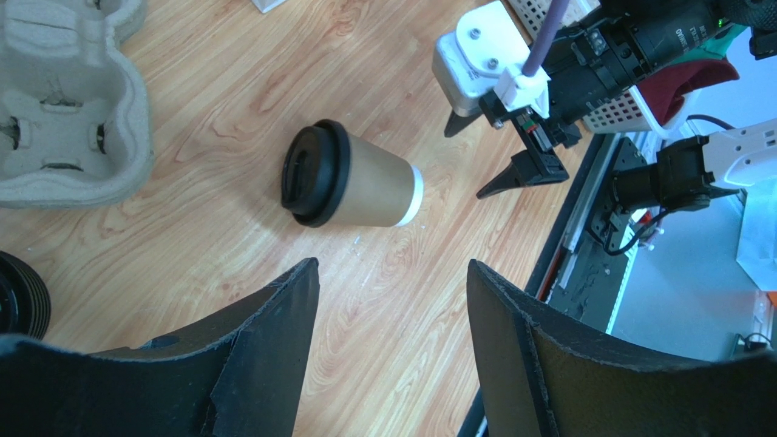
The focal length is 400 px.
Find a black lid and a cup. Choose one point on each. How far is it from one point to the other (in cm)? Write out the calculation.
Black lid: pixel (317, 165), depth: about 29.4 cm
Cup: pixel (349, 184), depth: about 29.4 cm
Offset across the image: about 2.8 cm
Depth offset = 29.4 - 29.4 = 0.0 cm
Distance = sqrt(offset across the image^2 + depth offset^2) = sqrt(2.8^2 + 0.0^2) = 2.8 cm
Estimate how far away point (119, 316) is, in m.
0.285
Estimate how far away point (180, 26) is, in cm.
33.5
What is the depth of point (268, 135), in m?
0.359
